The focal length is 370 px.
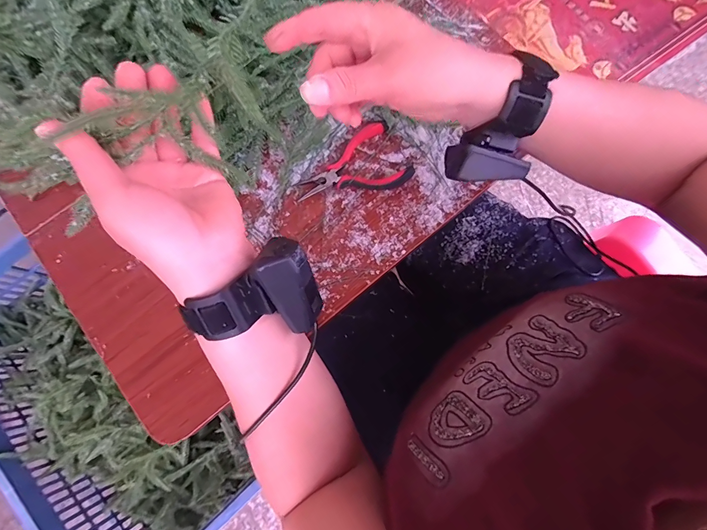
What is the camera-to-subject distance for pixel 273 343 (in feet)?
0.882

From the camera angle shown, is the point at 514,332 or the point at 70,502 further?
the point at 70,502

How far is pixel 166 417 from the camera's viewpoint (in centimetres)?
35.6

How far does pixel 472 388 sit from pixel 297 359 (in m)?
0.130

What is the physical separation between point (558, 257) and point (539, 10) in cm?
98.6

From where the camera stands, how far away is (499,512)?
0.185 meters

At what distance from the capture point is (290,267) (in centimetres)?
23.4

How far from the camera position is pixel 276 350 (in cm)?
27.1

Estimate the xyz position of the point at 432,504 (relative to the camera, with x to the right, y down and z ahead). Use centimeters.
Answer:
(4.6, 14.0, 21.4)

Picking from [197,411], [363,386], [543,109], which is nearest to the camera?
[543,109]

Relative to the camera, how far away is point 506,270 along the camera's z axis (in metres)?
0.425

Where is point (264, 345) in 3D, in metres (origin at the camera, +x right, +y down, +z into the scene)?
(-0.063, 0.058, 0.266)

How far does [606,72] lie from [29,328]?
1.461m

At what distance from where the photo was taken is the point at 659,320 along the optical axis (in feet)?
0.697

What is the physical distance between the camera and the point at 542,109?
0.260 m

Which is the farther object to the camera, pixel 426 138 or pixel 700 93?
pixel 700 93

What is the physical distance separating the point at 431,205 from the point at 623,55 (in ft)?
3.382

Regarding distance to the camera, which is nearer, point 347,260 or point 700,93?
point 347,260

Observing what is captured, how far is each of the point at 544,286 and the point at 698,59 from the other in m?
1.073

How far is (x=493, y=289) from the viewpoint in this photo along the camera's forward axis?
429 mm

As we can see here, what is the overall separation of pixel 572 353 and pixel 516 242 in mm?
223

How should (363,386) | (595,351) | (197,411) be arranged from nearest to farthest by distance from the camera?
(595,351) → (197,411) → (363,386)

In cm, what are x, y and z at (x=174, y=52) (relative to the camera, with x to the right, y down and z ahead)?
(-17.4, -20.9, 36.1)
